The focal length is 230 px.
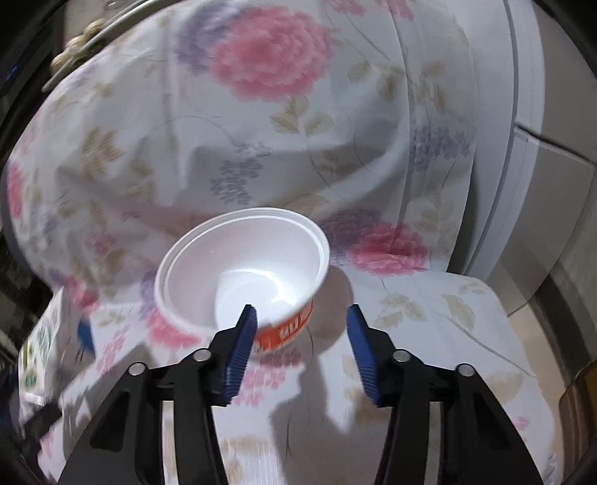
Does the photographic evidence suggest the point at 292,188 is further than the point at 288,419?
Yes

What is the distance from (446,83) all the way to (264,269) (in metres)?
0.27

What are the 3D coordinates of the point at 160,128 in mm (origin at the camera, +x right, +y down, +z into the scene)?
(-131, -117, 162)

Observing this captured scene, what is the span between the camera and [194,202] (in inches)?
8.25

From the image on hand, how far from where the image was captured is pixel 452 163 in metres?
0.19

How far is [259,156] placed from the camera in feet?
0.62

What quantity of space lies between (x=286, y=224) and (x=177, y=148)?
128mm

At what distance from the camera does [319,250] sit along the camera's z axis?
178 millimetres

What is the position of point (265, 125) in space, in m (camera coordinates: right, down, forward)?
(-0.031, -0.111, 0.175)

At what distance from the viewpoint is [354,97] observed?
0.16 metres

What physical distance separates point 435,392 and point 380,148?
19.4cm

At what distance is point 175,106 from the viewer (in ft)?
0.51

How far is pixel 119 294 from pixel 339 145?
0.35 metres

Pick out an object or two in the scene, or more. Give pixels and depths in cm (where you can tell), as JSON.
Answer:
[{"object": "bowl", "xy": [243, 269], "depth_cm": 23.2}, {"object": "carton", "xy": [41, 336]}]

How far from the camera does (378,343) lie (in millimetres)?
85

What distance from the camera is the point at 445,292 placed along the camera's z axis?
0.656ft

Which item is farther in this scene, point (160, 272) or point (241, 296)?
point (241, 296)
